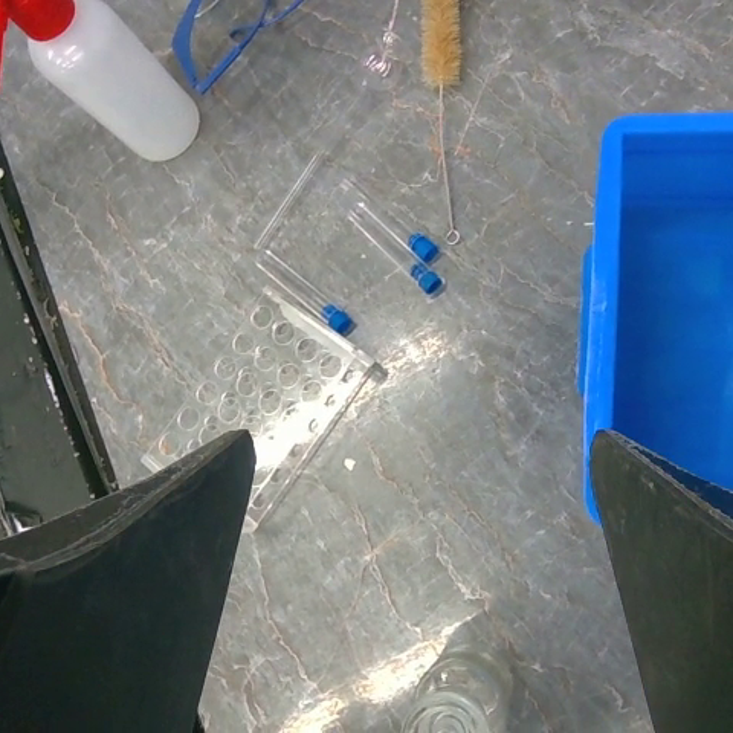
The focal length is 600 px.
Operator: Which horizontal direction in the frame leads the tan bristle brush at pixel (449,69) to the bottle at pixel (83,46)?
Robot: left
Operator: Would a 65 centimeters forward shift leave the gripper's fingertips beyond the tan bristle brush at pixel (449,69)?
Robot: yes
